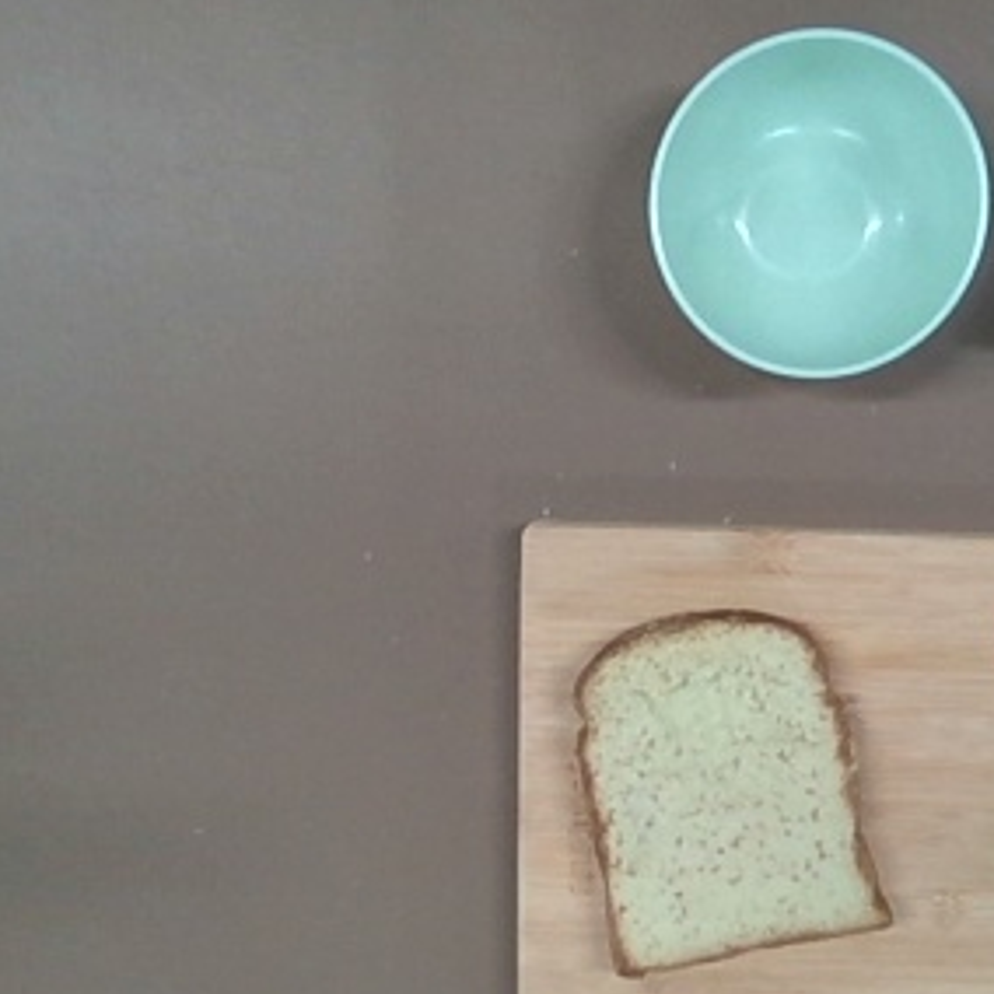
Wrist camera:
[request] How wide does the hand have to open to take the green bowl at pixel (820,166)? Use a full sentence.
[reply] The green bowl at pixel (820,166) is approximately 12.0 centimetres in width.
[request] Depth reading at the green bowl at pixel (820,166)? Use a full sentence.
[reply] The picture puts the green bowl at pixel (820,166) at a depth of 51.1 centimetres.
[request] Determine the distance from the cutting board at pixel (974,768) to the green bowl at pixel (820,166). Use a full sentence.
[reply] distance from the cutting board at pixel (974,768) to the green bowl at pixel (820,166) is roughly 24.7 centimetres
[request] At what distance from the camera does the cutting board at pixel (974,768) appear? Use a full sentence.
[reply] Judging by eye, the cutting board at pixel (974,768) is 55.4 centimetres from the camera.
